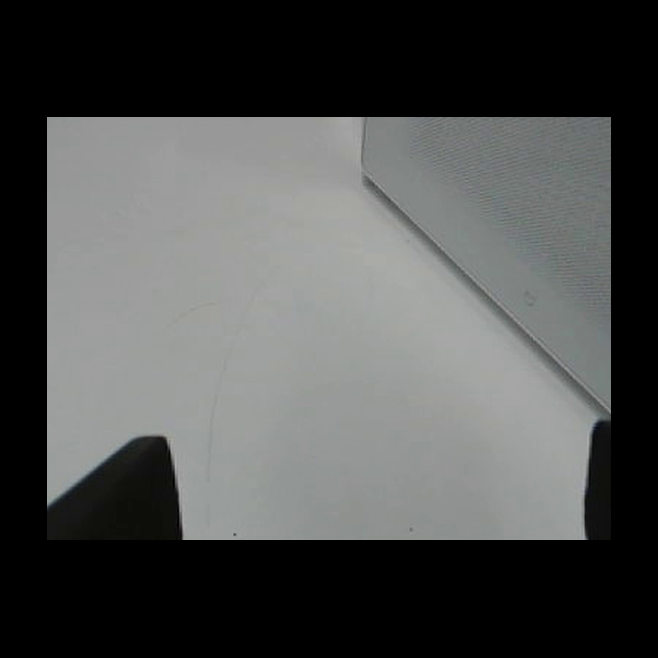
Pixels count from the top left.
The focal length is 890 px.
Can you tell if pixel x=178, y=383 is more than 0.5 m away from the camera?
No
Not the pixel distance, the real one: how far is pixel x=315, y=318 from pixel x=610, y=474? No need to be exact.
That's roughly 0.25 m.
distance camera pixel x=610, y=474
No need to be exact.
About 0.11 m from the camera.
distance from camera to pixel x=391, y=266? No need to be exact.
0.38 m.
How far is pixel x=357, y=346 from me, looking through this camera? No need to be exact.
Approximately 0.35 m.
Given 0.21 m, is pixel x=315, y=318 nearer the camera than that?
No
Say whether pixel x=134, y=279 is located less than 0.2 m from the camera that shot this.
No
